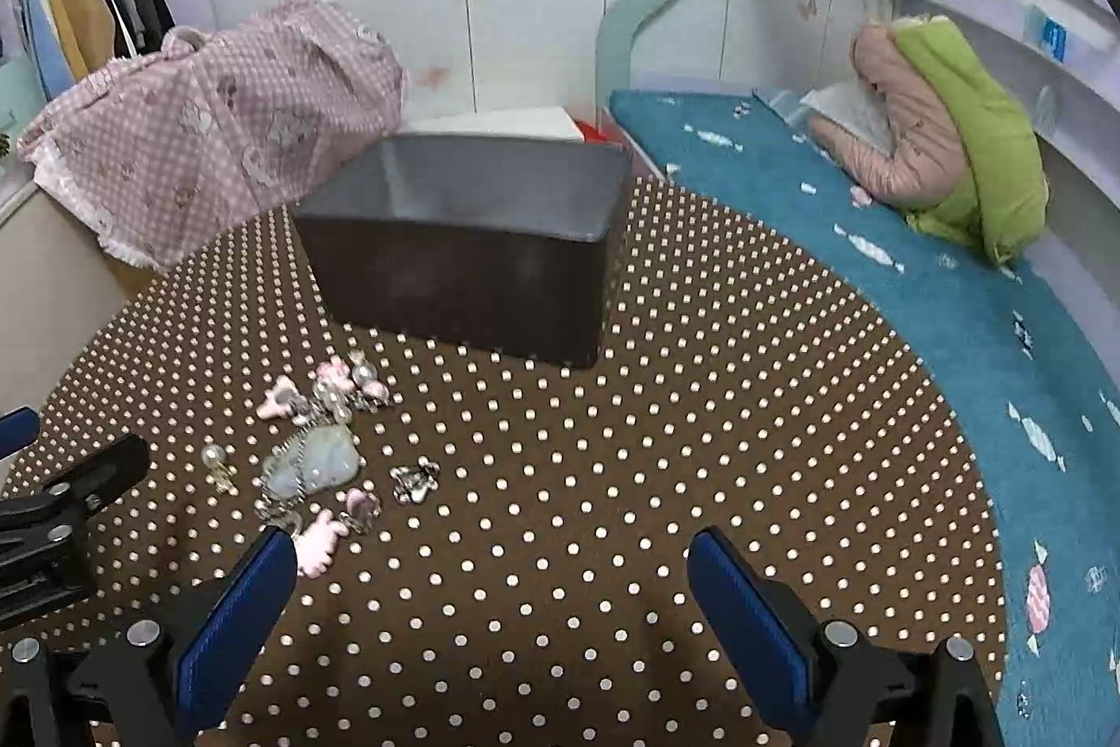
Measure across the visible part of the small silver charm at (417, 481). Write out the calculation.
Actual size ≈ 1.8 cm
Opposite edges: (394, 490), (438, 473)
Size in the image = √((438 − 394)² + (490 − 473)²) = 47 px
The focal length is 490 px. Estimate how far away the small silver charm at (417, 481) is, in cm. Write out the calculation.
Distance from the camera = focal length × actual size / size in the image = 490 × 1.8 / 47 = 18.8 cm
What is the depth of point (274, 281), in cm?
28.0
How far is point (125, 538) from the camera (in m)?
0.17
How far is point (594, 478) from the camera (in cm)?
17.9
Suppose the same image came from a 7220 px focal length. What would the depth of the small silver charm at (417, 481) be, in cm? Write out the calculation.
Distance from the camera = focal length × actual size / size in the image = 7220 × 1.8 / 47 = 276.5 cm
